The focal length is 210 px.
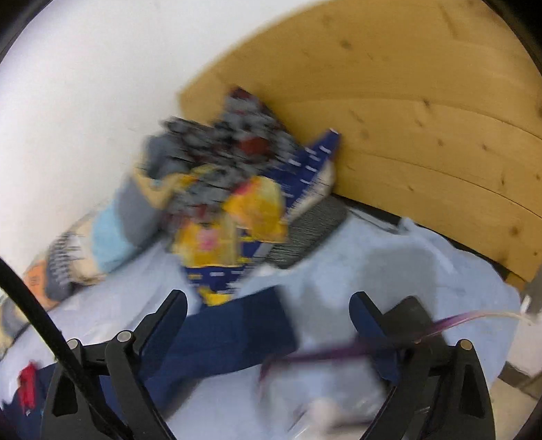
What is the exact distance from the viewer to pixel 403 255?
278 mm

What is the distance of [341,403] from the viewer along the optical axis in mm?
152

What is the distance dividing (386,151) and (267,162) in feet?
0.70

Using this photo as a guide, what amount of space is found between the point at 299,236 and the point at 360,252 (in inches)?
4.09

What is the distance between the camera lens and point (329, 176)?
0.36 m

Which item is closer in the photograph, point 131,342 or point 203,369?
point 131,342

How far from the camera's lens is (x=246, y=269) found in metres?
0.31

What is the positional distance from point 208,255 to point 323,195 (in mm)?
216

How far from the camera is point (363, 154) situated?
1.113 feet

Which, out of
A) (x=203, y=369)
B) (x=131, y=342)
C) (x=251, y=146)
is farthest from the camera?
(x=251, y=146)

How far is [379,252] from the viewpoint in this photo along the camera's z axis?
306 mm

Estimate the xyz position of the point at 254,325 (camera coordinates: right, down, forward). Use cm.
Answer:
(-2.1, 13.6, 25.1)

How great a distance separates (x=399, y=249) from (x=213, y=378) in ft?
1.08

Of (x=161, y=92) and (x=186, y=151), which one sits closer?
(x=186, y=151)

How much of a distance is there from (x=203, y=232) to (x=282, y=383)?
0.25m

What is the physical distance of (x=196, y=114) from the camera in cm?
81.9

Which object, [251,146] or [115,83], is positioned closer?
[251,146]

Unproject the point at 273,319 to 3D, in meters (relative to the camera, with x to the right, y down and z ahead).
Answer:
(0.004, 0.128, 0.254)

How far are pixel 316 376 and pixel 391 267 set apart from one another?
18.8 centimetres

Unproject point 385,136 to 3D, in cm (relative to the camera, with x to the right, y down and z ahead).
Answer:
(18.4, -13.5, 28.5)

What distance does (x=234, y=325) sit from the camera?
25.5 centimetres

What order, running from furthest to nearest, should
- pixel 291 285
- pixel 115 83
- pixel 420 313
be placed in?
pixel 115 83
pixel 291 285
pixel 420 313

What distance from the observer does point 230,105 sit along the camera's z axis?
1.386 feet
